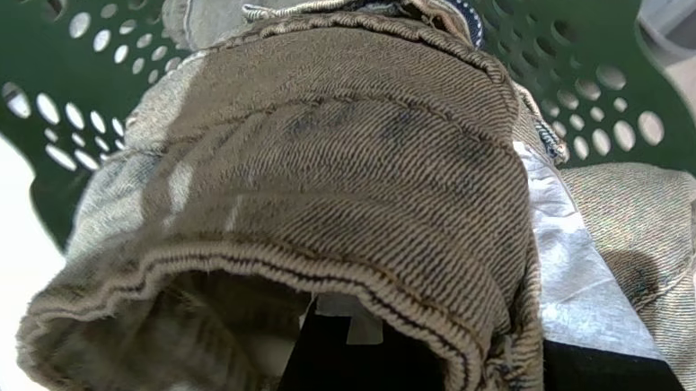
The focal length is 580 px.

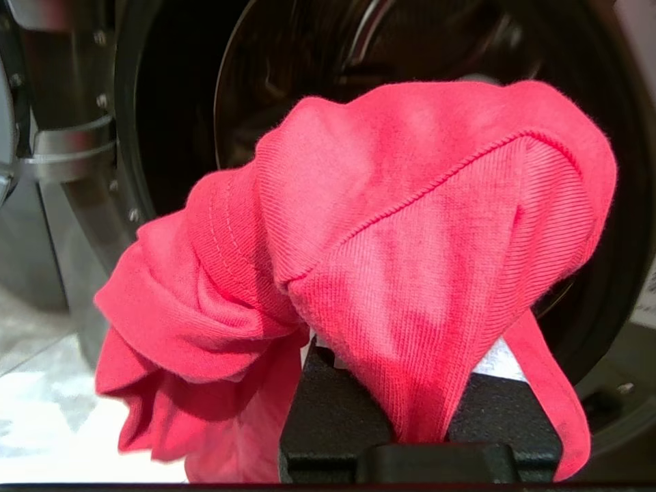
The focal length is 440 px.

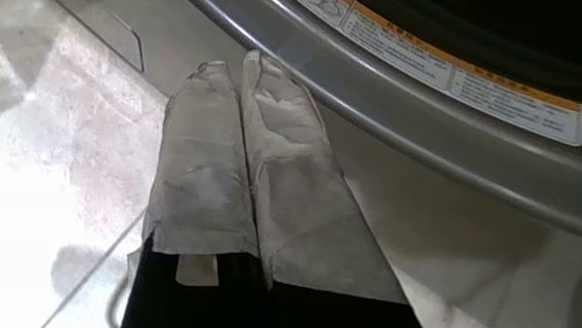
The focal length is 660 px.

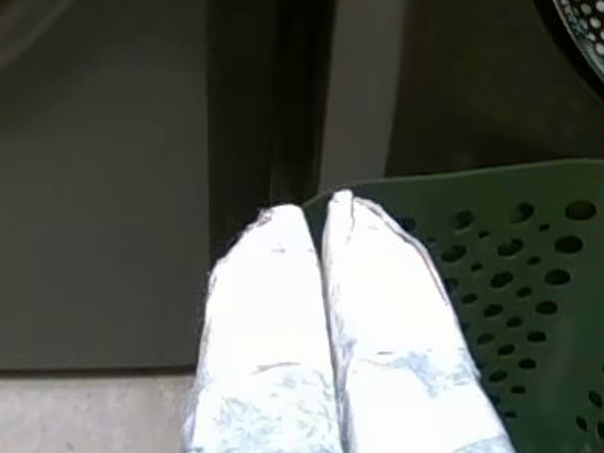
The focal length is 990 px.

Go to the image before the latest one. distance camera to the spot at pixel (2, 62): 26 inches.
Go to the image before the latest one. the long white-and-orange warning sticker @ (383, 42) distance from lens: 15 inches.
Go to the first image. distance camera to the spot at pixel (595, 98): 14 inches.
